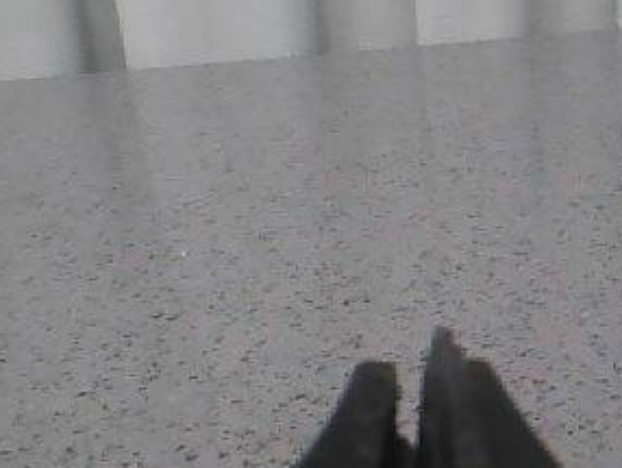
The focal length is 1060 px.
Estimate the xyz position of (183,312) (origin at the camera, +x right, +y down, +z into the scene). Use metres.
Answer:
(-0.044, 0.027, 0.380)

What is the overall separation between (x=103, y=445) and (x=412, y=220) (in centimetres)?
16.8

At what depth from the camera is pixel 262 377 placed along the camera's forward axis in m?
0.330

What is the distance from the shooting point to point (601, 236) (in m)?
0.390

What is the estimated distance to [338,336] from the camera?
1.140 feet

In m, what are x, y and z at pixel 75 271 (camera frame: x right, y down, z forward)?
(-0.091, 0.014, 0.429)

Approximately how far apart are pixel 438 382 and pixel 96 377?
0.245 m

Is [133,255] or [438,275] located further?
[133,255]

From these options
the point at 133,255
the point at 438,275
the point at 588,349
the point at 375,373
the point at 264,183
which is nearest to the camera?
the point at 375,373

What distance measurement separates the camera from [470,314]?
1.138ft

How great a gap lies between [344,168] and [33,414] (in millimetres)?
216

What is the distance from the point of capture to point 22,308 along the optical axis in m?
0.403

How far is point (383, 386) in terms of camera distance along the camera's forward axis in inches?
4.55

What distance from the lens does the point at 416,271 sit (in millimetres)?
385

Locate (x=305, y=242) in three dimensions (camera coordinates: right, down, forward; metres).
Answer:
(-0.002, 0.003, 0.425)

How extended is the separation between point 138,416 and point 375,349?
0.240 ft

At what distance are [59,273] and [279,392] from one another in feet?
0.471

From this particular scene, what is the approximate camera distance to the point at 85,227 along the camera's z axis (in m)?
0.475

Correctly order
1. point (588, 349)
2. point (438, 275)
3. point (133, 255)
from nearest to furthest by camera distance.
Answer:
point (588, 349)
point (438, 275)
point (133, 255)

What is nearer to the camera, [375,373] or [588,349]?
[375,373]

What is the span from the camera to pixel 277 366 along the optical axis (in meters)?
0.334

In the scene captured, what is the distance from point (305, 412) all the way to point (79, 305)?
124mm
